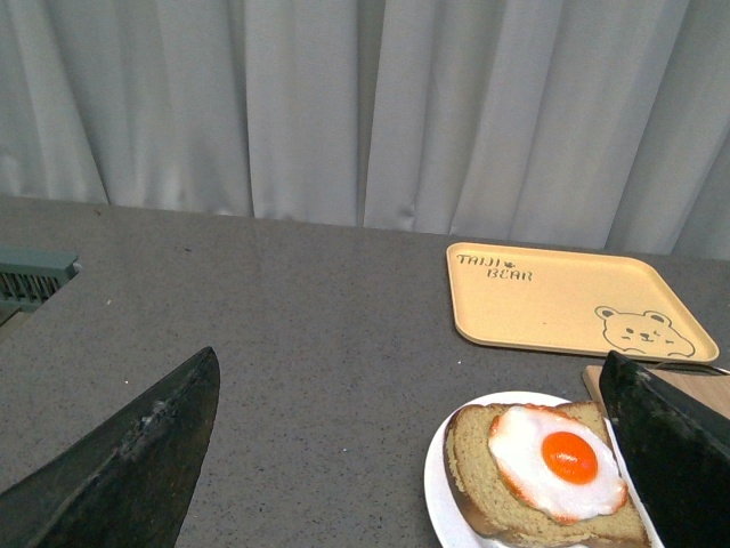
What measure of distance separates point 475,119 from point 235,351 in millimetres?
456

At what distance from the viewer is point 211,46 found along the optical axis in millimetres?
628

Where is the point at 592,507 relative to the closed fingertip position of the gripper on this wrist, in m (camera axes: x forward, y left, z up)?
(0.205, -0.145, -0.136)

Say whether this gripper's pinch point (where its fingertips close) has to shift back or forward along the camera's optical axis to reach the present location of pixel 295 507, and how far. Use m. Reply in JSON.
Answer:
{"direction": "forward", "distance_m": 0.254}

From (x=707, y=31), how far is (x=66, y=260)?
2.975ft

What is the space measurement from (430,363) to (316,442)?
0.522 ft

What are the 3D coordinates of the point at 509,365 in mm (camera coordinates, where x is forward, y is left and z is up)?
(507, -162, -95)

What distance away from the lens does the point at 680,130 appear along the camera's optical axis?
64.2 centimetres

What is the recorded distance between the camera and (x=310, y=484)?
14.65 inches

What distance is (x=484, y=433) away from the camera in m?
0.351

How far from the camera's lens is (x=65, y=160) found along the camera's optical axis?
74.7 cm

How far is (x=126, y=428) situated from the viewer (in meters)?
0.071

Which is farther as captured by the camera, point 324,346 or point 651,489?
point 324,346

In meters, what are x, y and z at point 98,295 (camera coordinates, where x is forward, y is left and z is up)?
(0.579, 0.340, -0.018)

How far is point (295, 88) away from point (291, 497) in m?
0.535

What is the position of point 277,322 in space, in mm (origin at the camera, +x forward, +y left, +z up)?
(549, 104, -50)

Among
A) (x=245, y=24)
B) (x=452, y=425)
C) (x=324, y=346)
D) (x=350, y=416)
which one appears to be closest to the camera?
(x=452, y=425)

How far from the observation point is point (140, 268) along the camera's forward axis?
63.4cm

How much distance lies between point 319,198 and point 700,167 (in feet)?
1.871

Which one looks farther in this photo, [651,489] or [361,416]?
[361,416]

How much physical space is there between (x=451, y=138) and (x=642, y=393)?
63.7 centimetres

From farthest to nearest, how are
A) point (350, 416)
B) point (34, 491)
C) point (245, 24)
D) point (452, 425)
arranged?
point (245, 24) → point (350, 416) → point (452, 425) → point (34, 491)

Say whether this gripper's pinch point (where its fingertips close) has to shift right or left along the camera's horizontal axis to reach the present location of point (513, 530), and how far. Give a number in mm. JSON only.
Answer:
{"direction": "right", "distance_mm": 89}

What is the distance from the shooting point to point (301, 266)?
0.657m

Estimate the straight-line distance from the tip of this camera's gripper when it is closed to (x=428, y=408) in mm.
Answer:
366

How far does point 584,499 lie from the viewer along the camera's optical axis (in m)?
0.309

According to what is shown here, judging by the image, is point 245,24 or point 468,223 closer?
point 245,24
